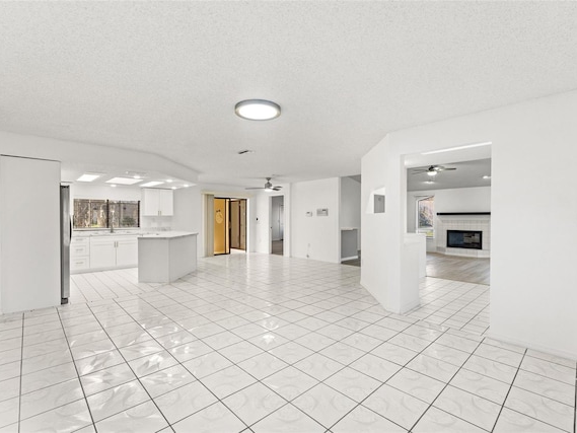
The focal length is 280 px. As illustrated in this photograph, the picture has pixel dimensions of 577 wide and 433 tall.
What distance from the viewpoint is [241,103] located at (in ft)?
9.24

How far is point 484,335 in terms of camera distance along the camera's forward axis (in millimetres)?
3167

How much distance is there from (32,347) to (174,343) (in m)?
1.41

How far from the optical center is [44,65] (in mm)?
2188

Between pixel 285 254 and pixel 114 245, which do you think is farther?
pixel 285 254

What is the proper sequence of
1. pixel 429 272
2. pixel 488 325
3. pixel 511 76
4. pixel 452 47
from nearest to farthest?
pixel 452 47 → pixel 511 76 → pixel 488 325 → pixel 429 272

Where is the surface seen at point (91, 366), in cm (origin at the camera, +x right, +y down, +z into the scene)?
(-174, 133, 249)

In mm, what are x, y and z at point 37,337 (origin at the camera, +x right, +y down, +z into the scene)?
(-2781, 1333, 3108)

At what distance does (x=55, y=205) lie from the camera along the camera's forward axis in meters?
4.22

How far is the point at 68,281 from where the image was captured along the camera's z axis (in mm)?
4329

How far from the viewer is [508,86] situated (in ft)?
8.28

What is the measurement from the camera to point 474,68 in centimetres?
221

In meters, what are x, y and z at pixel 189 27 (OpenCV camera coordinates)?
(-0.61, -1.16, 1.73)

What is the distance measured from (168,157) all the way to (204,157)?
0.70 meters

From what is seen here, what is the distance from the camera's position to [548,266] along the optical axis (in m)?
2.73

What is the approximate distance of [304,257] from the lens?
936cm

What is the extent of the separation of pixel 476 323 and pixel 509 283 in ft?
2.80

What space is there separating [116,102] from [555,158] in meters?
4.40

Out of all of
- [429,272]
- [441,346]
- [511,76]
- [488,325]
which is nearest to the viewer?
[511,76]

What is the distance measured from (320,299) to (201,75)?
3.62 meters

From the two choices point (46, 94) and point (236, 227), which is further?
point (236, 227)

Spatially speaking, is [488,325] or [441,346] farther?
[488,325]

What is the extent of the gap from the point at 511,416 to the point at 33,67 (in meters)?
4.31
